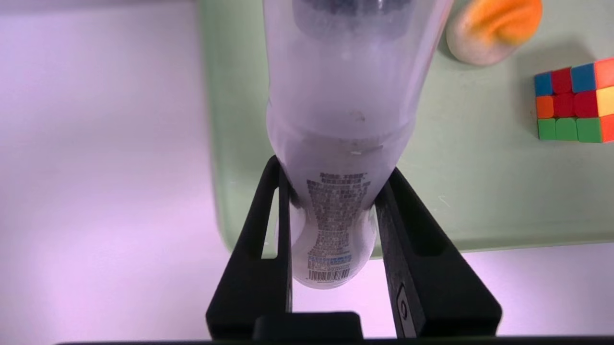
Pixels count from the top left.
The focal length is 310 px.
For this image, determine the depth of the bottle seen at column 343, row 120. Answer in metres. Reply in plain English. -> The estimated depth of the bottle seen at column 343, row 120 from the camera is 0.110 metres.
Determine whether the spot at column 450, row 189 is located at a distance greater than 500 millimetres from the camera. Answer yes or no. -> No
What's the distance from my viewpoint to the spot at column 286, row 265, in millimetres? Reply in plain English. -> The estimated depth of the spot at column 286, row 265 from the camera is 91 millimetres.
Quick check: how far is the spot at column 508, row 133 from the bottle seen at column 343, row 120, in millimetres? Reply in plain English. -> Going straight from the spot at column 508, row 133 to the bottle seen at column 343, row 120 covers 219 millimetres.
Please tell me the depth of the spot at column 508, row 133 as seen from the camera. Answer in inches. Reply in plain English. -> From the viewpoint of this photo, the spot at column 508, row 133 is 10.3 inches away.
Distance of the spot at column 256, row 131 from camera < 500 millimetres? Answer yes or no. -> Yes
